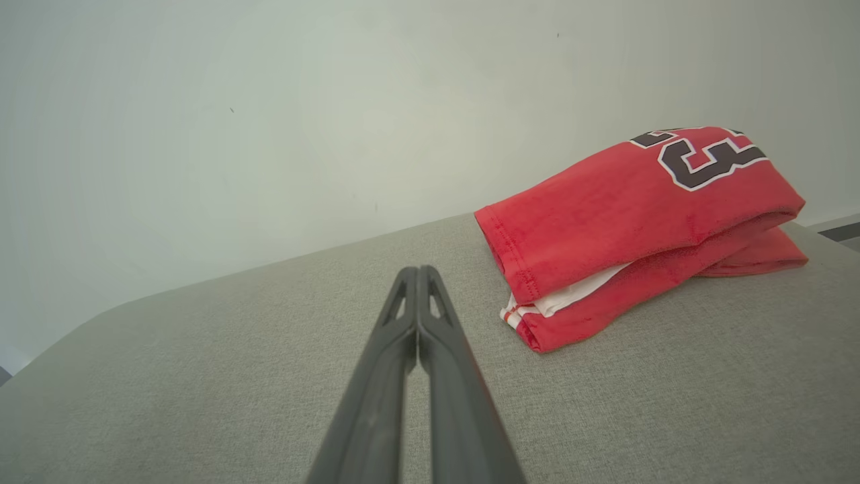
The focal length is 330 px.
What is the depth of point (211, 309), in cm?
43.7
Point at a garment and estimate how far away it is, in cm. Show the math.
Pixel: (632, 221)
Edges: (503, 274), (784, 178)
Size in the image = √((784 - 503)² + (274 - 178)²) = 297 px
True size ≈ 20.5 cm
Distance from the camera = focal length · true size / size in the image = 330 · 20.5 / 297 = 22.8 cm
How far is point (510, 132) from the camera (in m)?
0.59
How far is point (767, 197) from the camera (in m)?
0.22
